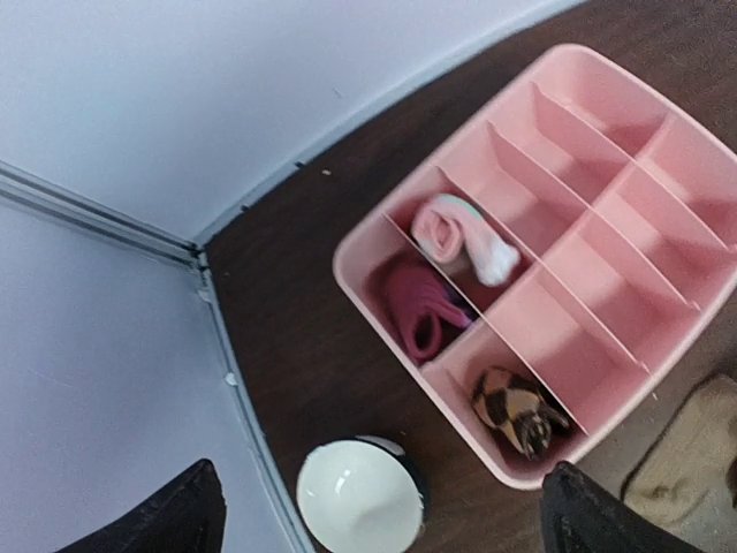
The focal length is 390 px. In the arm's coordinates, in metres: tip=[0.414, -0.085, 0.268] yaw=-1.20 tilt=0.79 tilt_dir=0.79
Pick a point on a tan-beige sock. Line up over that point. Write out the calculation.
Tan-beige sock: at (689, 461)
Spot straight below the gripper: (482, 429)
Error right in the picture ≈ 0.181 m
Error up in the picture ≈ -0.051 m
Picture right, in the arm's axes = (cos(yaw), sin(yaw)) = (cos(-1.20), sin(-1.20)) = (0.362, -0.932)
Picture up, in the arm's axes = (-sin(yaw), cos(yaw)) = (0.932, 0.362)
Move = error right × picture right + error up × picture up = 0.181 × (0.362, -0.932) + (-0.051) × (0.932, 0.362) = (0.018, -0.187) m
Target = tip + move = (0.414, -0.085) + (0.018, -0.187) = (0.432, -0.272) m
Distance to move = √(0.018² + (-0.187)²) = 0.188 m
Lined up to begin with (within 0.02 m)? 0.188 ≥ 0.02, so no
